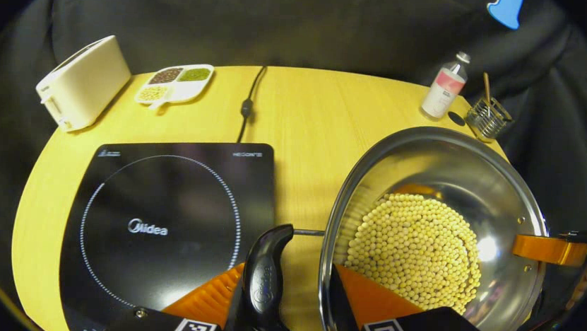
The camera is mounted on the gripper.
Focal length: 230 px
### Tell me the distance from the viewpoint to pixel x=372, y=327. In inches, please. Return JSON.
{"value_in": 2.3}

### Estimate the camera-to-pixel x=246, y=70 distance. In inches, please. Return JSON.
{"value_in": 18.5}

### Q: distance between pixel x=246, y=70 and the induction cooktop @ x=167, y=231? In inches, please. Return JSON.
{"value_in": 16.9}

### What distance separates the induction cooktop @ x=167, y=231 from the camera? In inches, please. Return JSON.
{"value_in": 7.5}

